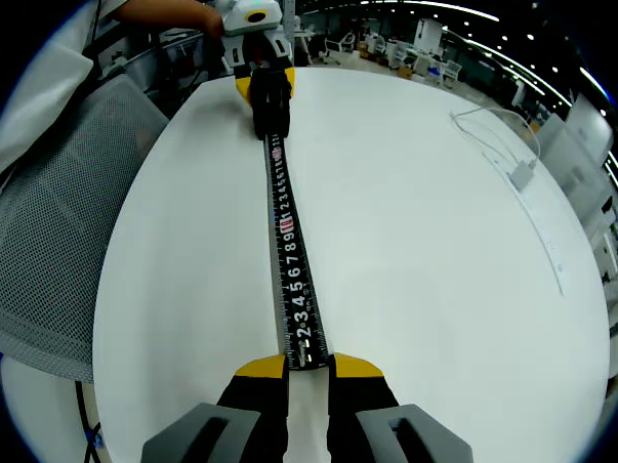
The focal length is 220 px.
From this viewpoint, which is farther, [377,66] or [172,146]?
[377,66]

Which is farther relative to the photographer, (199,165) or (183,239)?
(199,165)

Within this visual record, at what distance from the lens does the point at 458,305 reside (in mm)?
138

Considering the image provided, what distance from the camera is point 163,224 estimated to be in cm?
16.6

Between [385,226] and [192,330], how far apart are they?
0.169 meters

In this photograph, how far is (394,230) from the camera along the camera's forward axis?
0.174m

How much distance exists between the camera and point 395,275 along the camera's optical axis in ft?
0.496

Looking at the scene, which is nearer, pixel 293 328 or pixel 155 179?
pixel 293 328

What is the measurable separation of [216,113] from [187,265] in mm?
271

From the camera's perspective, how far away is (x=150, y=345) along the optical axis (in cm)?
10.8

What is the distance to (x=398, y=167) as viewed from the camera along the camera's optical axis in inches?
8.85

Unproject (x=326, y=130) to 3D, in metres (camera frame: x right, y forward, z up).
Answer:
(0.022, 0.259, 0.131)

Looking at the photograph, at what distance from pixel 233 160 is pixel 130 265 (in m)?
0.149

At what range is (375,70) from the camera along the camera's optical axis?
2558 millimetres

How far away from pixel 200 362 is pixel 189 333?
2.1cm

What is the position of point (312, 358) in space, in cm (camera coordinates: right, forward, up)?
(0.2, 10.3, -6.8)

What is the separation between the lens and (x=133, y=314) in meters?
0.118

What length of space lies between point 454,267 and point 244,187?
20.3cm

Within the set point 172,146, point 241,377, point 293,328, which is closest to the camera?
point 241,377

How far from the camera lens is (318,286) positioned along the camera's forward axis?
0.144 m

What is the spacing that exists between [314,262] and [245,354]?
0.259 ft

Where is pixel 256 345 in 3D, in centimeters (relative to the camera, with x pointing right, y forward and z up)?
(-3.3, 11.9, -7.0)

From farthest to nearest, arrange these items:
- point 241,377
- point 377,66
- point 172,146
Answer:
1. point 377,66
2. point 172,146
3. point 241,377
